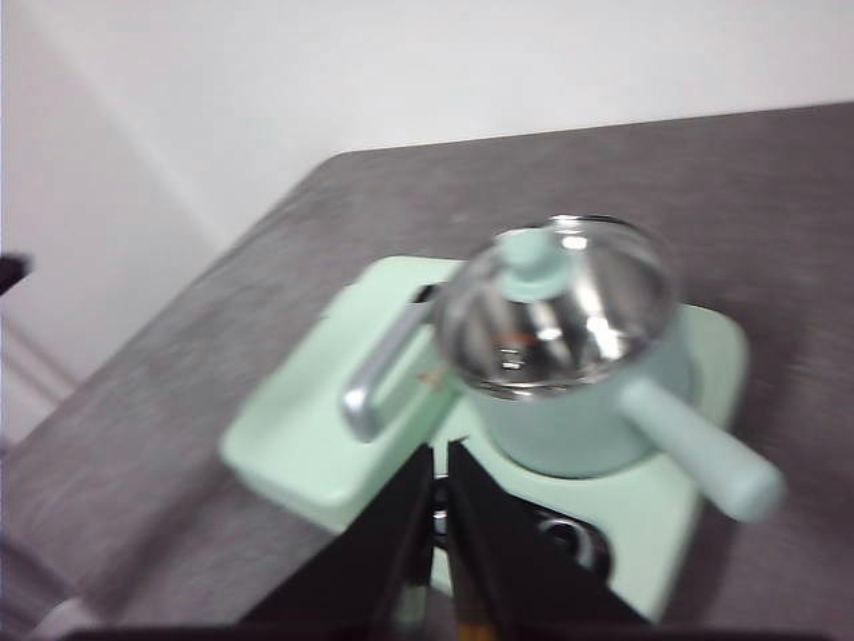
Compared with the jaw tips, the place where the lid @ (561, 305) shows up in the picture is higher.
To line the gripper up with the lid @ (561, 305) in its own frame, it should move 76 mm to the right and 55 mm down.
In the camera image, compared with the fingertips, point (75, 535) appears lower.
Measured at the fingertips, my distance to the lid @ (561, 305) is 262 mm.
